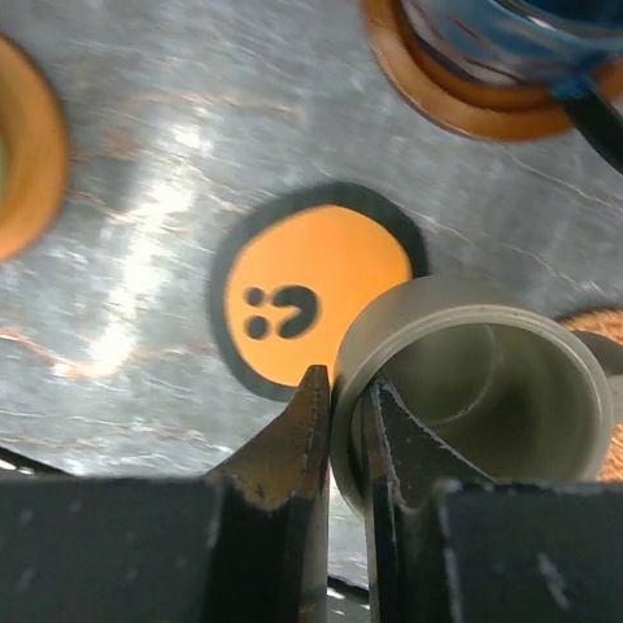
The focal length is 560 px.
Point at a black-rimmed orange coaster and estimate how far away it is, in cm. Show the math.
Pixel: (327, 245)
Edge pixels: (225, 360), (382, 196)
Apparent size = √((382 − 225)² + (360 − 196)²) = 227 px
True size ≈ 8.9 cm
Distance from the camera = focal length × true size / apparent size = 560 × 8.9 / 227 = 22.0 cm
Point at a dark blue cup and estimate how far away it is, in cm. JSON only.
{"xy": [512, 44], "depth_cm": 13.3}
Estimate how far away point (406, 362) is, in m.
0.173
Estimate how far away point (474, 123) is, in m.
0.196
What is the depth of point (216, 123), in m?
0.205
